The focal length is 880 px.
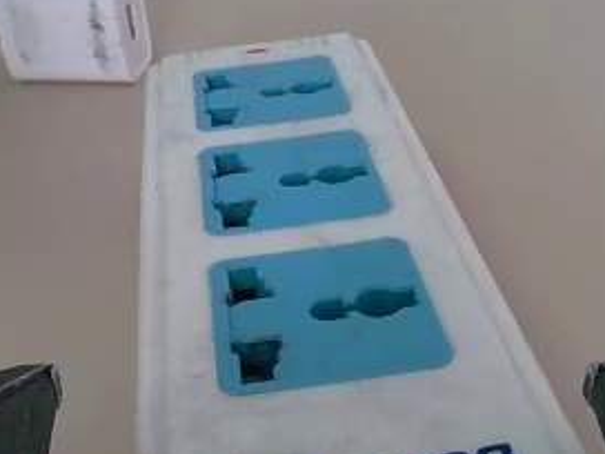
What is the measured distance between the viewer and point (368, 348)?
122mm

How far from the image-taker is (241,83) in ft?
0.663

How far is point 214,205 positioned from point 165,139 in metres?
0.034

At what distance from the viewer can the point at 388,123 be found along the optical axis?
0.185m

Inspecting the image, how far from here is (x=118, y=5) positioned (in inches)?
10.71

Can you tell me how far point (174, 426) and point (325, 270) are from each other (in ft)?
0.127

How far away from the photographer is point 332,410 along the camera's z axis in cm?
11.1

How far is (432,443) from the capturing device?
105 mm

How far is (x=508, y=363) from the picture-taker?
118 millimetres

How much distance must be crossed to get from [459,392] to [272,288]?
0.114ft

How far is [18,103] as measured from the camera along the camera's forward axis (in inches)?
11.33

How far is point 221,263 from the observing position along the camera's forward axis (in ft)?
0.465

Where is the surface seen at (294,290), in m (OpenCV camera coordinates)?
(-0.001, 0.010, 0.134)

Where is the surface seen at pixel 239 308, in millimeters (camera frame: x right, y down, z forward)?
(-10, 12, 132)

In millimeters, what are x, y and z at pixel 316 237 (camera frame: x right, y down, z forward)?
(2, 2, 147)

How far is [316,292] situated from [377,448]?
0.110 feet
